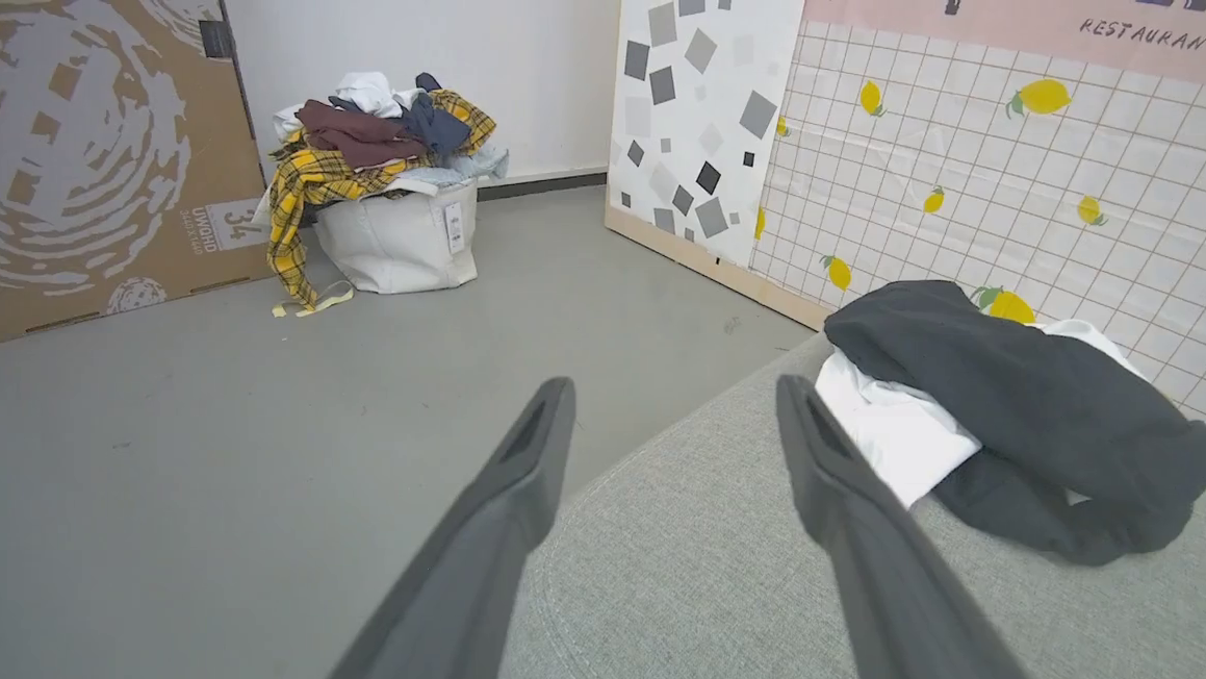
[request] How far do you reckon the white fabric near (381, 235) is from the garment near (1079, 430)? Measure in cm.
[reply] approx 123.1 centimeters
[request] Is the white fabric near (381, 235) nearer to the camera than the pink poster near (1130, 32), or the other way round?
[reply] Closer: the pink poster
